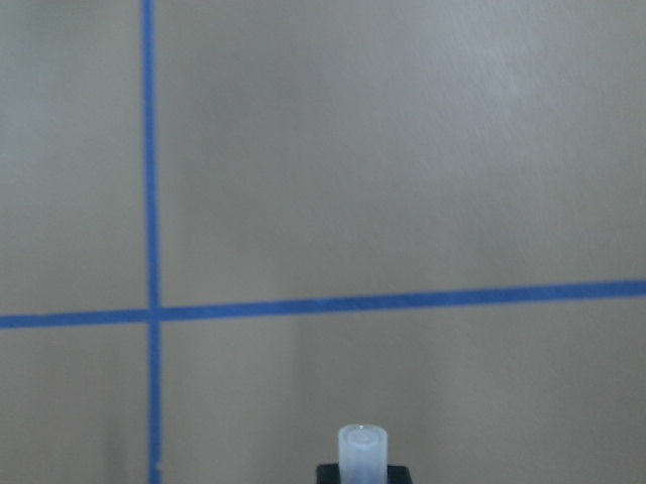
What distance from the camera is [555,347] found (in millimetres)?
299

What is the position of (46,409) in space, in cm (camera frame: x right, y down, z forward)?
(-21.9, 13.5, 36.9)

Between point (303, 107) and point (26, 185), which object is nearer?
point (303, 107)

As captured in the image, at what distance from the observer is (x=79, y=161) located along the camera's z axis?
404 mm

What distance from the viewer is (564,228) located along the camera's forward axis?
311mm

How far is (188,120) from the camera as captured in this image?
387 mm

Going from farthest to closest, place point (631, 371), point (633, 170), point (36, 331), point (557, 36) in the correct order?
1. point (36, 331)
2. point (557, 36)
3. point (633, 170)
4. point (631, 371)

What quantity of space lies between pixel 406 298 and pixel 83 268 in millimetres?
263

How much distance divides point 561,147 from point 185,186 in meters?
0.282

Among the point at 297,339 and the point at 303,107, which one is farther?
the point at 303,107

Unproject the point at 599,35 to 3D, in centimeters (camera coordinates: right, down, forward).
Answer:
(19.5, -14.5, 32.7)

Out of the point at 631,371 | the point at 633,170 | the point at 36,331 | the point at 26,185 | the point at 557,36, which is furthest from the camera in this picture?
the point at 26,185

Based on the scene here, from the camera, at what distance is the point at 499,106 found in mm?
334

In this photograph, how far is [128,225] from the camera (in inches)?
15.04

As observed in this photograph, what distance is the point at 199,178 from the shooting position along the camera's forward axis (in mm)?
376

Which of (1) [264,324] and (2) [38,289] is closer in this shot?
(1) [264,324]

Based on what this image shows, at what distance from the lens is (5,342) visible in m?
0.388

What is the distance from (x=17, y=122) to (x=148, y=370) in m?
0.265

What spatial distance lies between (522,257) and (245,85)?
251mm

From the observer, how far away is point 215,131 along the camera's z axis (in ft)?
1.248

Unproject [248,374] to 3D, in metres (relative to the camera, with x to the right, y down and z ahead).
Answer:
(-0.054, 0.098, 0.339)

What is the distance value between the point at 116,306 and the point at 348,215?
0.652 ft

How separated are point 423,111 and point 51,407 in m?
0.370
